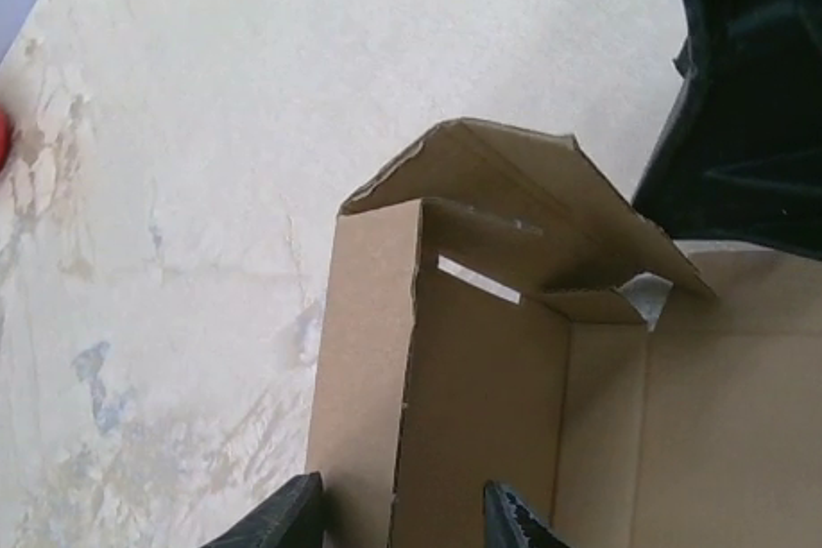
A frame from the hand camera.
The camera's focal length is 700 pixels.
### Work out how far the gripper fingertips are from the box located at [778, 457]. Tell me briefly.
Looks like 141mm.

